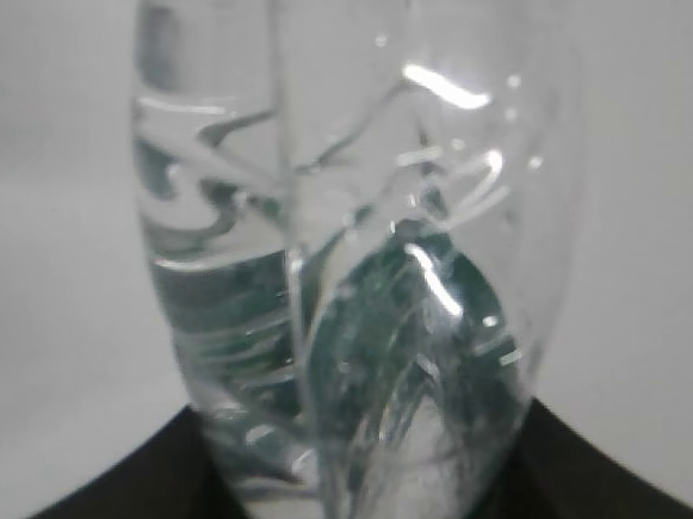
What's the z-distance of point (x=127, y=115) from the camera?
~28.2 cm.
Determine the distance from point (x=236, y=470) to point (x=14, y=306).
~17.5 cm.
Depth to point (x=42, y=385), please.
~24.4 cm.
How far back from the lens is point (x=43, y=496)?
~24.7 cm.
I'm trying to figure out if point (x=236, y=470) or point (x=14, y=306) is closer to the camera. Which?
Point (x=236, y=470).
